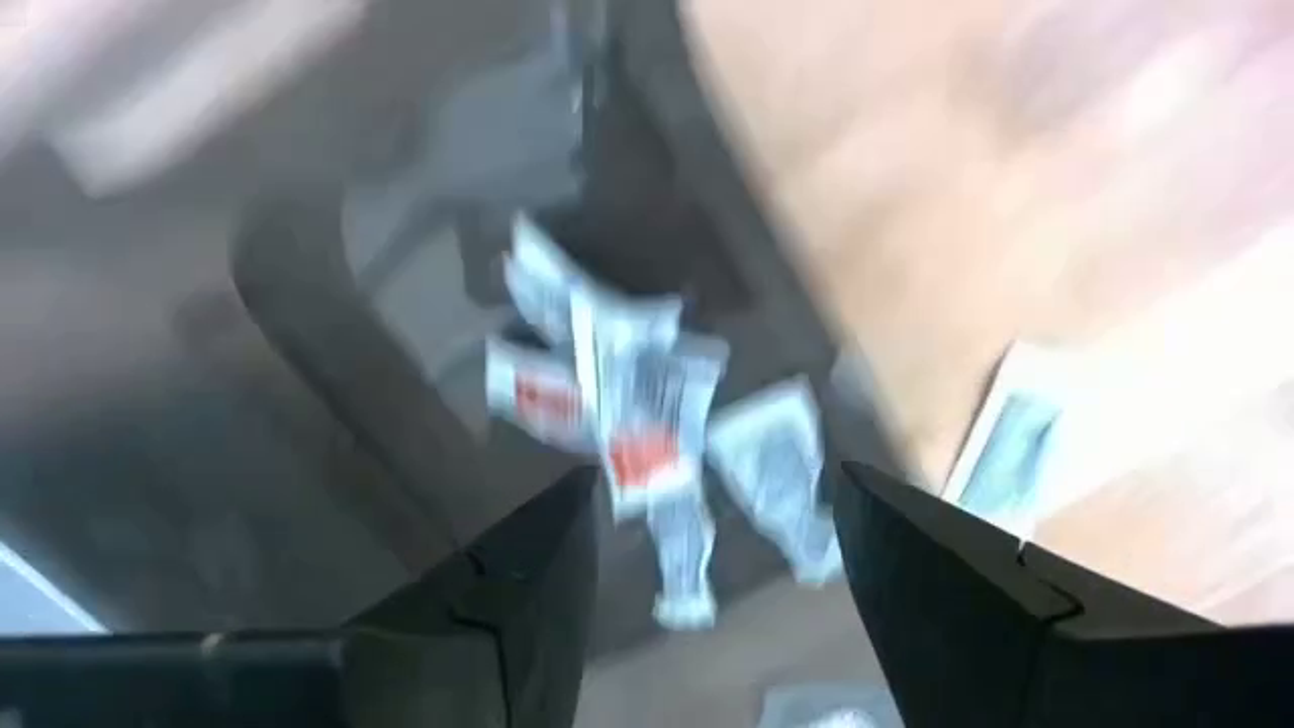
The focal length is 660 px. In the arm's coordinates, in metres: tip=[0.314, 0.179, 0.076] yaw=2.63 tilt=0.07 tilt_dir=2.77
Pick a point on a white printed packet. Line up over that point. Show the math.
White printed packet: at (532, 387)
Spot straight below the gripper: (672, 350)
Error right in the image ≈ -0.040 m
Error up in the image ≈ -0.011 m
Image right, in the arm's axes = (cos(yaw), sin(yaw)) = (cos(2.63), sin(2.63)) = (-0.872, 0.490)
Image up, in the arm's axes = (-sin(yaw), cos(yaw)) = (-0.490, -0.872)
Move = error right × image right + error up × image up = -0.040 × (-0.872, 0.490) + (-0.011) × (-0.490, -0.872) = (0.040, -0.010) m
Target = tip + move = (0.314, 0.179) + (0.040, -0.010) = (0.354, 0.169) m
Length of the move = √(0.040² + (-0.010)²) = 0.041 m
Lined up before the move (within 0.02 m)? 0.041 ≥ 0.02, so no
